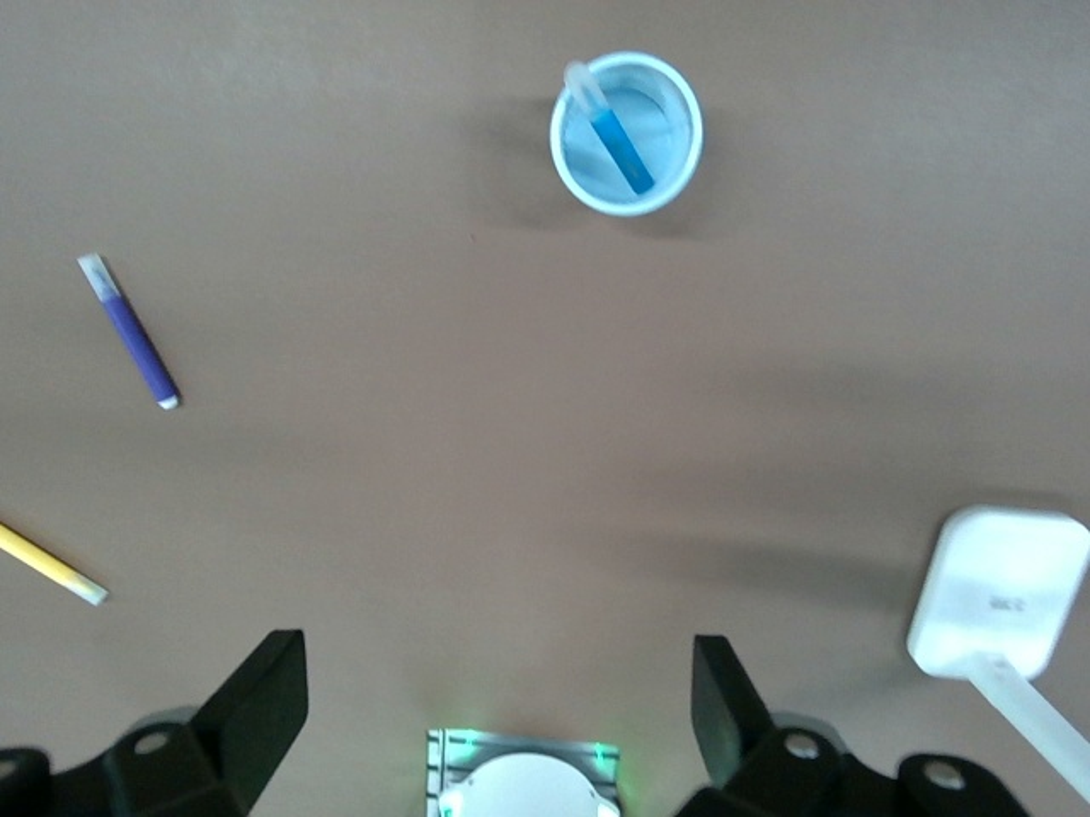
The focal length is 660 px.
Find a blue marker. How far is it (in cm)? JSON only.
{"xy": [126, 324], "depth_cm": 53.4}
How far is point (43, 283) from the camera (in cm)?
53.5
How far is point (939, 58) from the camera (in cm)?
45.6
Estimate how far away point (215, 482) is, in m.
0.587
